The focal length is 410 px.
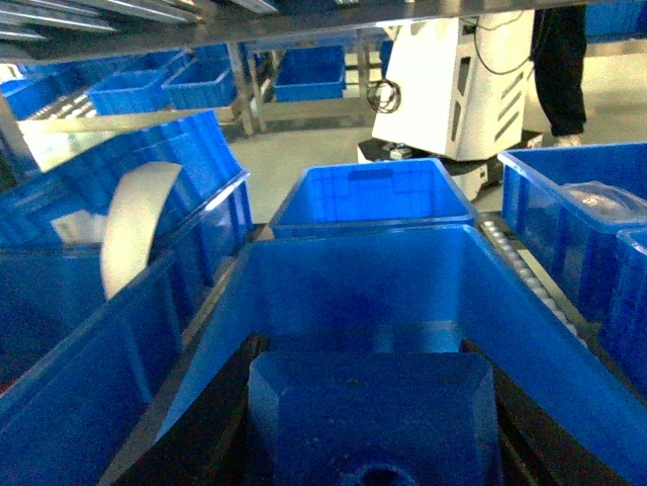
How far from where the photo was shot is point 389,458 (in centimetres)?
6.1

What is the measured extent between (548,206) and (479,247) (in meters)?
0.285

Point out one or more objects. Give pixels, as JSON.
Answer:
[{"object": "white machine", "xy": [455, 80]}, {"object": "large blue crate", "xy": [365, 279]}]

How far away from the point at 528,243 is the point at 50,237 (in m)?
0.891

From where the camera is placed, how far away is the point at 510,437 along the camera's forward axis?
0.228 ft

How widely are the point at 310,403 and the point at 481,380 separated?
29 mm

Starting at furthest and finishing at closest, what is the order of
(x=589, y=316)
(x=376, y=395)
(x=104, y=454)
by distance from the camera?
(x=589, y=316) > (x=104, y=454) > (x=376, y=395)

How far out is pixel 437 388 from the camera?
6.5cm

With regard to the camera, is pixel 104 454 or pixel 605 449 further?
pixel 104 454

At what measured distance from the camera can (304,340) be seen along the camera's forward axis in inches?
24.97

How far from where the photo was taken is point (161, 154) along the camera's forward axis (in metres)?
0.701

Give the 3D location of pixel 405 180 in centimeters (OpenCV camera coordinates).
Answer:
(17.9, -17.4, 98.3)

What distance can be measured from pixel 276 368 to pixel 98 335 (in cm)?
43.2

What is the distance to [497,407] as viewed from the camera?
74 millimetres

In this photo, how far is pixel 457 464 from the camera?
61 millimetres

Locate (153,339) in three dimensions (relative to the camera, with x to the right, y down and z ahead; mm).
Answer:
(-239, 116, 543)

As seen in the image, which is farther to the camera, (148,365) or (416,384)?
(148,365)

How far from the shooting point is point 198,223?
731 millimetres
